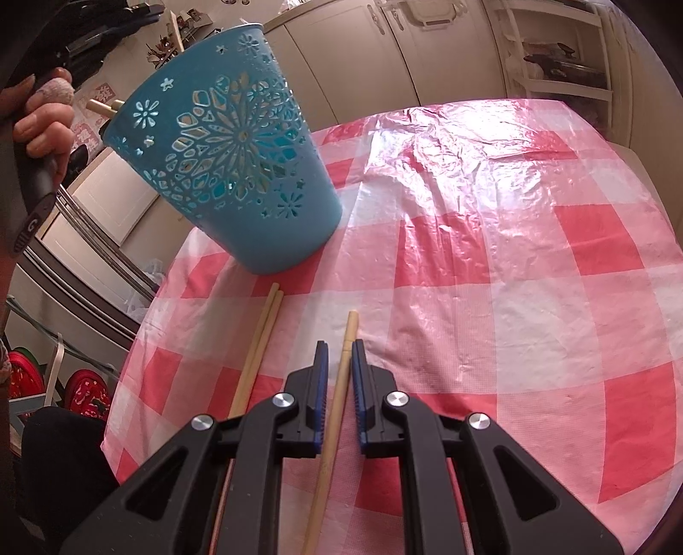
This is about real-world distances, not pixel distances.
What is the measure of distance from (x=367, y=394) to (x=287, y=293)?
10.6 centimetres

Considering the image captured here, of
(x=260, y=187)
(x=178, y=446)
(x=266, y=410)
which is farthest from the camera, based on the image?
(x=260, y=187)

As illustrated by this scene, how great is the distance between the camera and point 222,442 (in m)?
0.06

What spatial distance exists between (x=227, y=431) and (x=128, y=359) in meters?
0.25

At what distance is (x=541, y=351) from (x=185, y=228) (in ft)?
4.54

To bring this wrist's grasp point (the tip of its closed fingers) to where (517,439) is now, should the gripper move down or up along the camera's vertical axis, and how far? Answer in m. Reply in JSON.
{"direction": "down", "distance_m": 0.025}

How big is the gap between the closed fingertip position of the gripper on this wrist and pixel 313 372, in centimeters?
3.2

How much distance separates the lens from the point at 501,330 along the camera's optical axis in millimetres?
104

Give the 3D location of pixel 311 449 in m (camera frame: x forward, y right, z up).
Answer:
(0.068, -0.009, -0.050)

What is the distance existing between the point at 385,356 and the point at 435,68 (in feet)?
3.44

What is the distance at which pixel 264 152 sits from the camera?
0.13 meters

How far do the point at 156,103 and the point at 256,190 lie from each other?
7.8 centimetres

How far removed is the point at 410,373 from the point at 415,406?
38 millimetres

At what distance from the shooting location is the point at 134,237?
855 mm

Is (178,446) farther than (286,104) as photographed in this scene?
No

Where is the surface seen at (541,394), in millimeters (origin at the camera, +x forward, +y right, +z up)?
(79, 83, -45)

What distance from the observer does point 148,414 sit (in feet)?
0.52

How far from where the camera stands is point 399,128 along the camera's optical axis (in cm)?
25.5

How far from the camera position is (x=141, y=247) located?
0.90 m

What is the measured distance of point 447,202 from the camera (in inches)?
6.44

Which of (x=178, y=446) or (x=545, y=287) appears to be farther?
(x=545, y=287)

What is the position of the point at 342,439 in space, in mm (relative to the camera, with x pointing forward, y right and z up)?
(105, 0, -70)

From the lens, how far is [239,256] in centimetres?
18.1

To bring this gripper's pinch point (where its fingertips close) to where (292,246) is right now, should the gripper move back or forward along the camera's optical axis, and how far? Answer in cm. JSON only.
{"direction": "forward", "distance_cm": 4.7}

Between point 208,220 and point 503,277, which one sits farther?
point 208,220

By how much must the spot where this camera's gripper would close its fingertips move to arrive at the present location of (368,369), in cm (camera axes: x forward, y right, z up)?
(-2.9, 1.0, 0.3)

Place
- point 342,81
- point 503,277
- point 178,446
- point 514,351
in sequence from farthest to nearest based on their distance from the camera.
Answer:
point 342,81 → point 503,277 → point 514,351 → point 178,446
